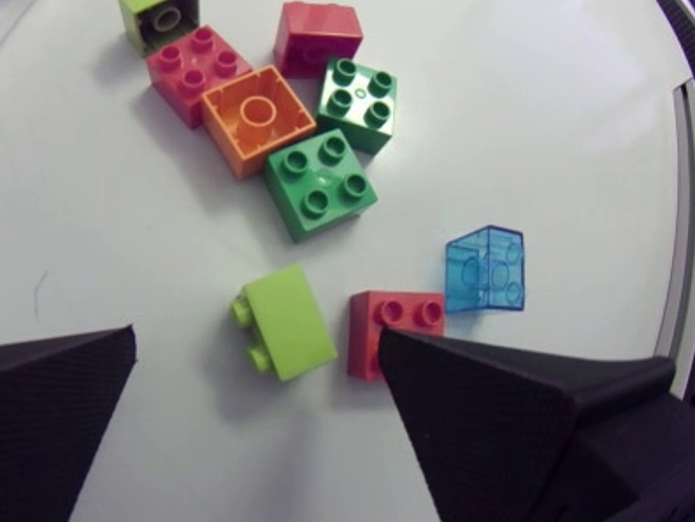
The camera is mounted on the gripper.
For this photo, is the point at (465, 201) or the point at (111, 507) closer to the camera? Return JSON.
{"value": "point at (111, 507)"}
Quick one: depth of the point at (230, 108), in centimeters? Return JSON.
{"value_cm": 13.9}
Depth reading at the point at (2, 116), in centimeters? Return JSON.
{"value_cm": 11.9}
